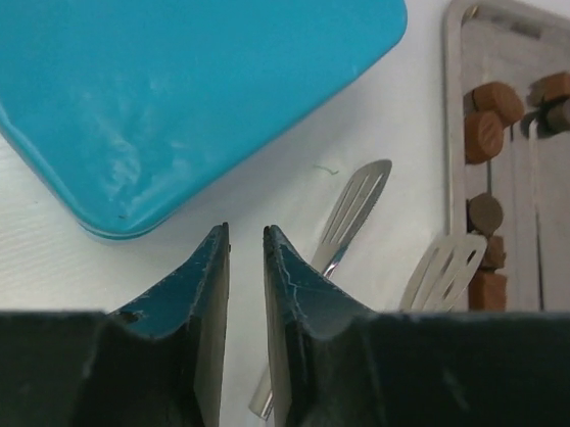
Tell me how far into the scene the chocolate @ (482, 125) sits, measured from the camera. (Unit: metres) 0.29
0.05 m of clearance, enough for the chocolate @ (482, 125)? Reply YES or NO. YES
